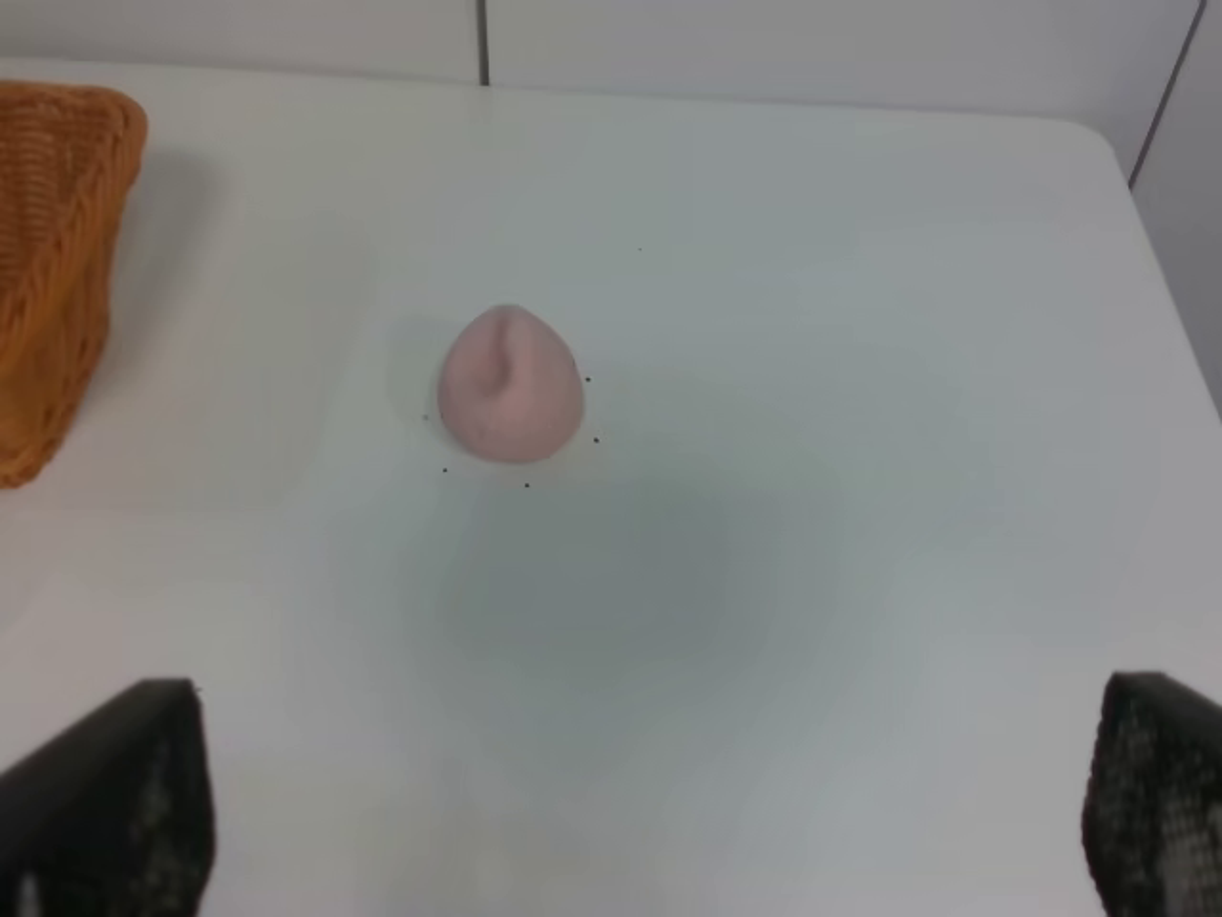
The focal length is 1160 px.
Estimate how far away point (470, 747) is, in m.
0.41
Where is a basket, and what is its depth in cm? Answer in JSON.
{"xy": [69, 138], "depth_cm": 50.9}
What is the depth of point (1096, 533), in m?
0.48
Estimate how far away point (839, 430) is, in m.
0.51
